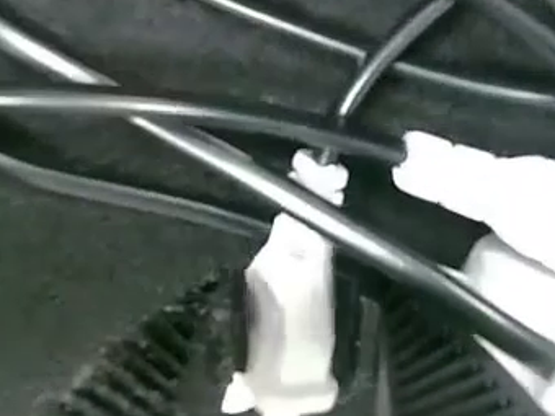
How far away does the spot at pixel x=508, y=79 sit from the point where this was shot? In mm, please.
114 mm

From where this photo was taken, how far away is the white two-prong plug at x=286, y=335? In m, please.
0.12 m

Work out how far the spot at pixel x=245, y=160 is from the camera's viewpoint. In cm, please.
12 cm

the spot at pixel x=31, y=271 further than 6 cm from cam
yes

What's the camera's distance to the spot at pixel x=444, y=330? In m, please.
0.11 m

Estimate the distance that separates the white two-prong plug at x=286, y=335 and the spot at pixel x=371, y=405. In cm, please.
4 cm

